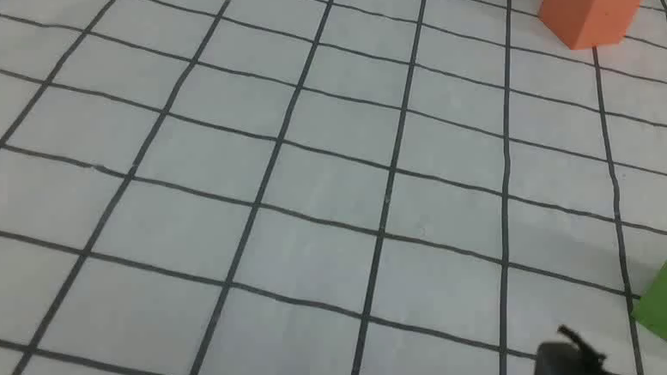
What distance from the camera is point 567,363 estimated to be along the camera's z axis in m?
0.102

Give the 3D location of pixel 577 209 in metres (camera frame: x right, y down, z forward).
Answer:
(0.103, 0.009, 0.326)

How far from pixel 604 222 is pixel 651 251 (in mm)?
21

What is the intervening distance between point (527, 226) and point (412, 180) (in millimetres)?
50

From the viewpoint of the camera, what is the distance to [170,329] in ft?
0.807

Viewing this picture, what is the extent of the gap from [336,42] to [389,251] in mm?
141

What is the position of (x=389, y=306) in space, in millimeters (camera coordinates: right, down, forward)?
(19, 42, 268)

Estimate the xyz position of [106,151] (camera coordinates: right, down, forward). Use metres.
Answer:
(-0.087, -0.014, 0.302)

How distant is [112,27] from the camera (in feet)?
1.197

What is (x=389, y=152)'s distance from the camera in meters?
0.332

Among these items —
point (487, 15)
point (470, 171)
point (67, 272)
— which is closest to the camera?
point (67, 272)

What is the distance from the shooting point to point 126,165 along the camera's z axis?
0.298 m

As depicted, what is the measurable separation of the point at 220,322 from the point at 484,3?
0.898ft

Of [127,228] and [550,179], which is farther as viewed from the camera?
[550,179]

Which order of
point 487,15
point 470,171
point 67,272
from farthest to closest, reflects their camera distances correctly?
point 487,15, point 470,171, point 67,272

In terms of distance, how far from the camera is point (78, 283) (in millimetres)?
253

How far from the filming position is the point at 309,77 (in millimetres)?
362

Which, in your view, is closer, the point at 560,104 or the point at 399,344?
the point at 399,344

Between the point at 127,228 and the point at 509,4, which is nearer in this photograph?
the point at 127,228

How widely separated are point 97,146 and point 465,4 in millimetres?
233

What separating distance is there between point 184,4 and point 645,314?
0.257 m

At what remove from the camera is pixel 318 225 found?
0.292m

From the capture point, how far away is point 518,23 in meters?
0.435
